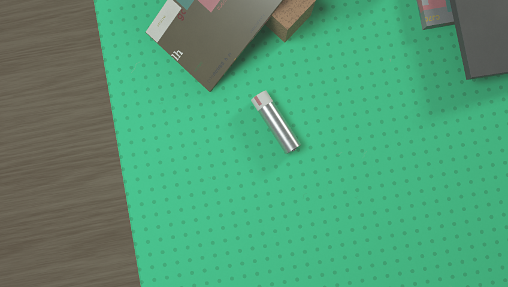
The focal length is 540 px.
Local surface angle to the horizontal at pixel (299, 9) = 0 degrees
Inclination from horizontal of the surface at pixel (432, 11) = 0 degrees
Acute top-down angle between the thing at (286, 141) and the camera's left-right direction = 57 degrees
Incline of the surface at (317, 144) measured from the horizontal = 0 degrees
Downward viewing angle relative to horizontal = 85 degrees
